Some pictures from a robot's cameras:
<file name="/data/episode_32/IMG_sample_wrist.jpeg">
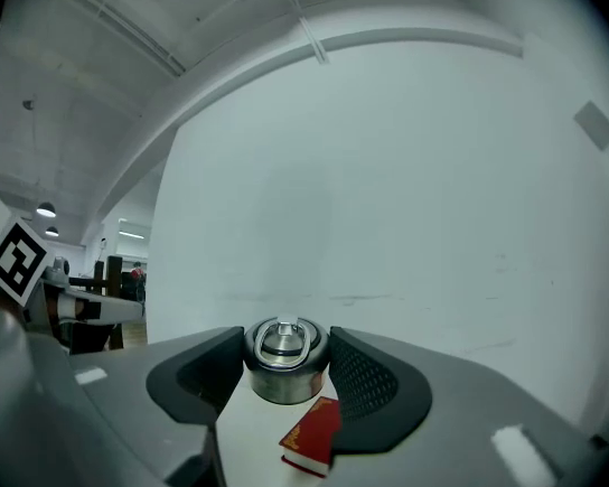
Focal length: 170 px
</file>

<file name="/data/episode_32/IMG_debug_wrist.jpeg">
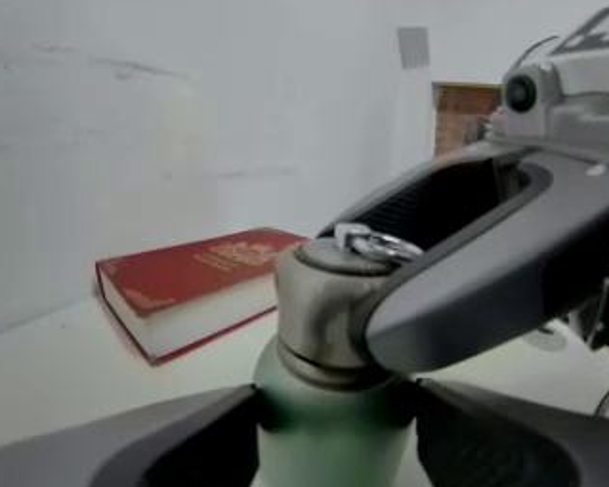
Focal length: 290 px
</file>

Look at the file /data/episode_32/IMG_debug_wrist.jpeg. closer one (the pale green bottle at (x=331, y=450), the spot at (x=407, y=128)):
the pale green bottle at (x=331, y=450)
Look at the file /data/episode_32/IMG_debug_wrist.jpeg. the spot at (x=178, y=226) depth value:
432 millimeters
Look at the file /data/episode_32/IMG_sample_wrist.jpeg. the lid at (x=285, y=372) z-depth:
71 millimeters
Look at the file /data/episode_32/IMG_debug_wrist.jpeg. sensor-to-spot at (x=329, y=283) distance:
75 millimeters
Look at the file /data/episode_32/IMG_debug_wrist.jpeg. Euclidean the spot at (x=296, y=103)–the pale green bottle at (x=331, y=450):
693 millimeters
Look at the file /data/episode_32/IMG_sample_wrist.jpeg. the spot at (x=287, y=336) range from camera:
80 millimeters
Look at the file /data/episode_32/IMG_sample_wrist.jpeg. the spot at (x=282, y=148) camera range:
514 millimeters
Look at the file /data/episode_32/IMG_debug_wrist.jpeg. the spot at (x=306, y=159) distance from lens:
727 millimeters
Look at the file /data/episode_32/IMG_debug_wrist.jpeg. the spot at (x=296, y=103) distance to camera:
646 millimeters
